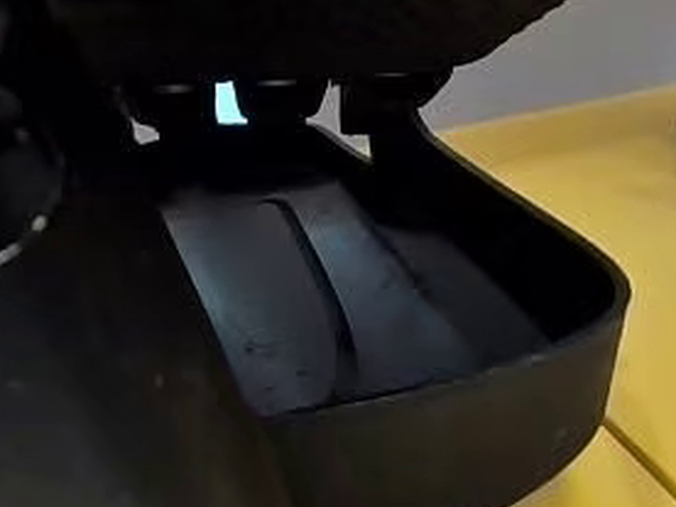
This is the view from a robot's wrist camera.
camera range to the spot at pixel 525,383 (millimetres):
103
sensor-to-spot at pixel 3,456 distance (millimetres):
53
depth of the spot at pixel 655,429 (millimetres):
180
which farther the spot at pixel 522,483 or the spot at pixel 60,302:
spot at pixel 522,483
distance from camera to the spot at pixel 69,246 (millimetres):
53
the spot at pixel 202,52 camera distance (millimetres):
65
